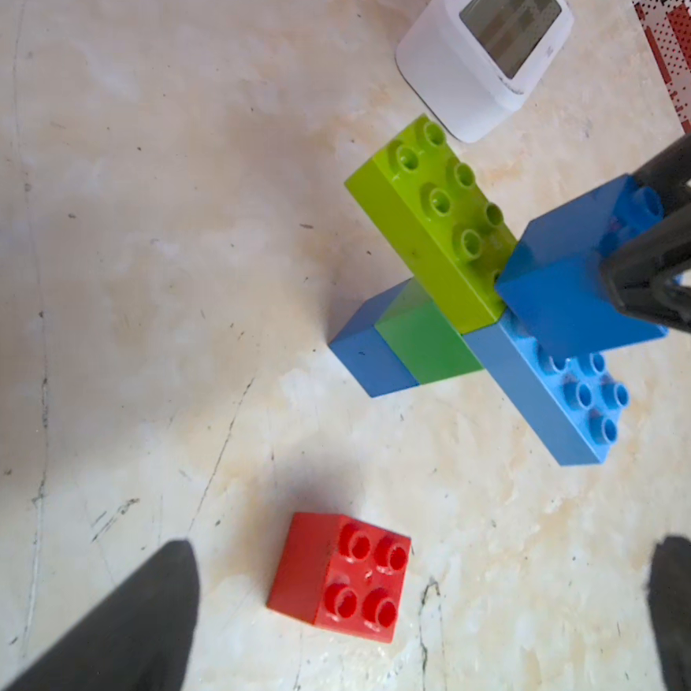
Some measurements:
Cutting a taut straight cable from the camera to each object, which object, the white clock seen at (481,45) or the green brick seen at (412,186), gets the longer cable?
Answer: the white clock
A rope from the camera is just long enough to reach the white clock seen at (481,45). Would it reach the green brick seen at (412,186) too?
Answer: yes
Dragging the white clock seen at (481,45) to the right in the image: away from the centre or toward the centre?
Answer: away from the centre
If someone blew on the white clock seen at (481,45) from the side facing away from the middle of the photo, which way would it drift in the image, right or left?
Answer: left
